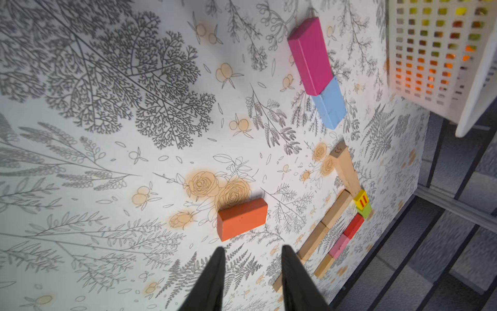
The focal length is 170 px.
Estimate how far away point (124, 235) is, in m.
0.15
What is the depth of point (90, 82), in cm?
10.3
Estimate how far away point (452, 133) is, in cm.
49.8
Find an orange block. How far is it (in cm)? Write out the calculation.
Position in the image: (242, 219)
Opposite edges: (236, 203), (247, 231)
Size in pixels = sqrt((247 - 236)^2 + (231 - 203)^2) = 30 px
Physical size: about 3.4 cm
Distance from the camera = focal length * physical size / size in pixels = 170 * 3.4 / 30 = 19.3 cm
